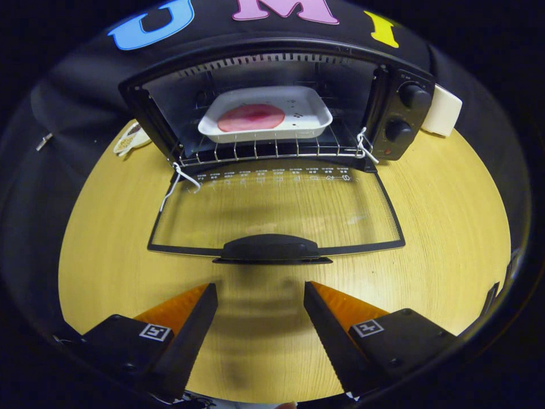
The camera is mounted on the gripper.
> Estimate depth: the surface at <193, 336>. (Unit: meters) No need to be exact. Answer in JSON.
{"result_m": 0.07}
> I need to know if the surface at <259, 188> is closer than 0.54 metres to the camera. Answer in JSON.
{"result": true}
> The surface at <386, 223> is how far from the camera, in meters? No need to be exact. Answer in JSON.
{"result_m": 0.19}
